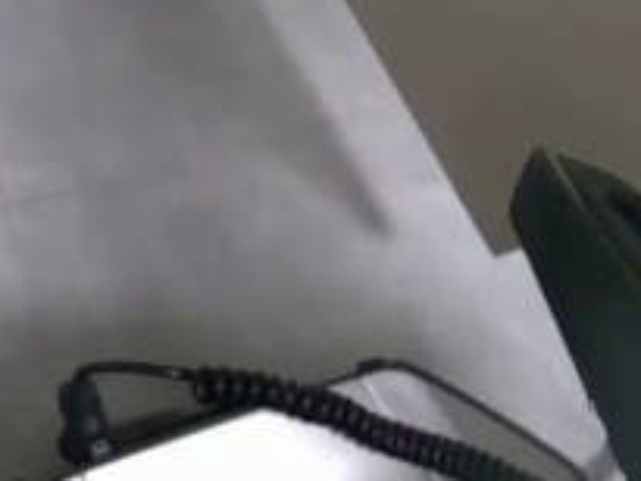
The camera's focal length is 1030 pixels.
i need the depth for the spot at 164,26
[centimeters] Format: JSON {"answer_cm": 87.0}
Distance of the spot at 10,10 from the lens (centimeters)? Format: JSON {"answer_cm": 81.0}
Depth of the spot at 45,251 from the viewer (centimeters)? Format: JSON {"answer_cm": 78.9}
Need depth of the spot at 142,229 from the camera. [centimeters] Format: JSON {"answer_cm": 82.7}
Pick the nearer of the spot at 320,14 and the spot at 10,42. Format: JSON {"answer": "spot at 10,42"}
What's the distance to the spot at 186,114 from the camera position (centimeters)? Format: JSON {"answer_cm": 86.4}
